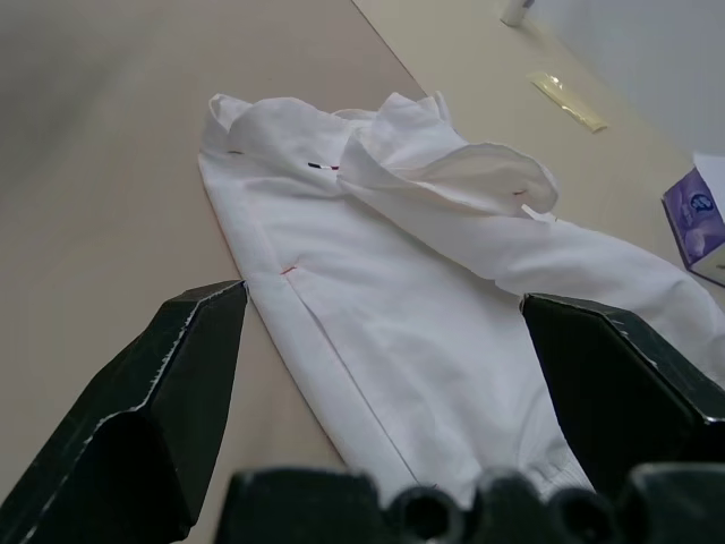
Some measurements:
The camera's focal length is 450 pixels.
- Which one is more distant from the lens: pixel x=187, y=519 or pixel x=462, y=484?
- pixel x=462, y=484
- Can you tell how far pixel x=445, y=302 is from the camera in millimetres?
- 273 mm
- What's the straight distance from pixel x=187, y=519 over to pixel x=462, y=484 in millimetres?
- 169 mm
